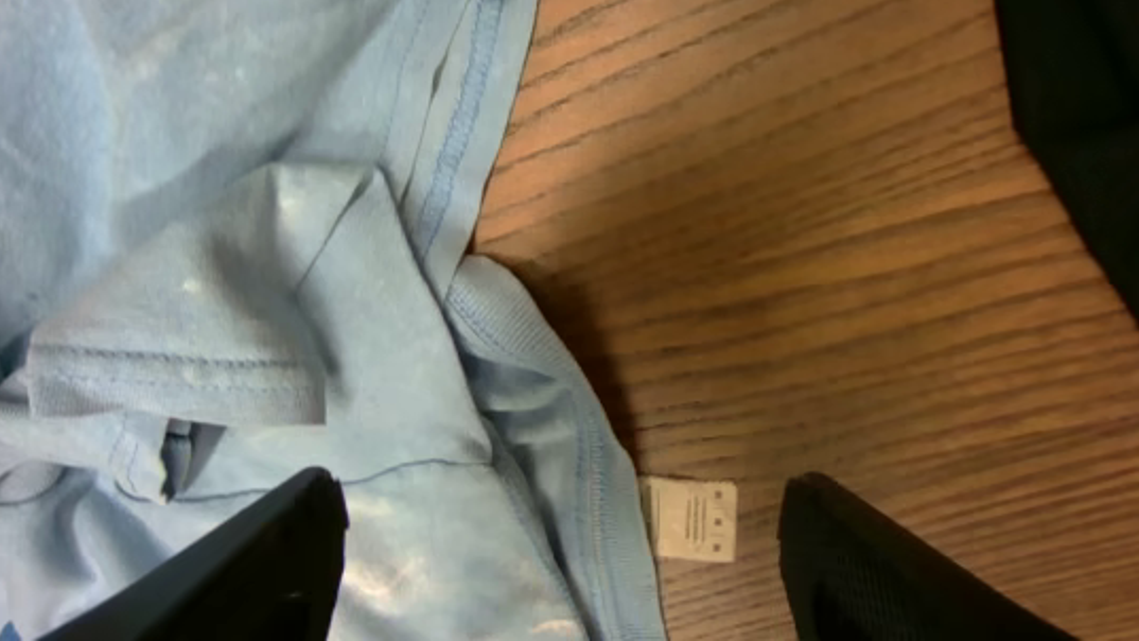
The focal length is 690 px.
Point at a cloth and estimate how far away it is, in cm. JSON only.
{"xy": [200, 88], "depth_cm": 16.8}
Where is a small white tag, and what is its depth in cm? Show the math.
Position in the image: (686, 506)
Edges: (646, 518), (734, 522)
Size in the image = sqrt((734 - 646)**2 + (522 - 518)**2) = 88 px
Physical size ~ 2.6 cm
Distance from the camera = focal length * physical size / size in the image = 690 * 2.6 / 88 = 20.4 cm
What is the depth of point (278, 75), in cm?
17.5
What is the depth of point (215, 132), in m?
0.173
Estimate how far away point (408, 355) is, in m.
0.187
